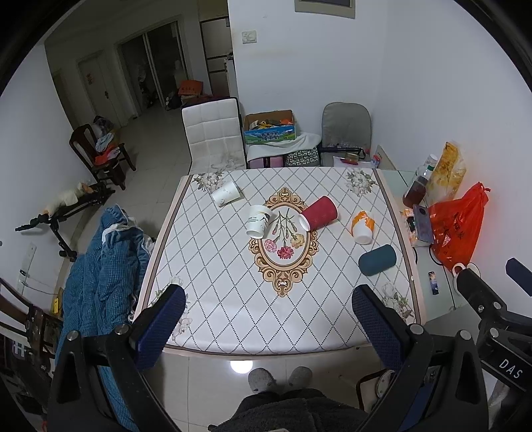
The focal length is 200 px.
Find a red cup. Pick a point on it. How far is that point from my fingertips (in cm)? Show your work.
Where the fingertips would meet: pixel (267, 279), depth ≈ 13.1 cm
Red cup: pixel (322, 212), depth ≈ 62.1 cm
Ahead = object depth − fingertip depth = 62.1 − 13.1 = 49.0 cm
Right of the fingertips ≈ 17.1 cm
Down from the fingertips ≈ -7.8 cm
Distance = √(ahead² + right² + down²) = √(49.0² + 17.1² + (-7.8)²) = 52.5 cm
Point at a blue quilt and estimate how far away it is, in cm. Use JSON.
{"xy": [104, 282], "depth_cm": 81.0}
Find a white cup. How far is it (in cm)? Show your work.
Position in the image: (228, 192)
Opposite edges: (213, 199), (237, 187)
Apparent span = √((237 − 213)² + (199 − 187)²) = 27 px
Actual span ≈ 9.8 cm
Depth = focal length × actual span ÷ apparent span = 200 × 9.8 ÷ 27 = 72.6 cm
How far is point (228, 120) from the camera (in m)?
1.267
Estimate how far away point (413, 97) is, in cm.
71.4
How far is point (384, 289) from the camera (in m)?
0.523
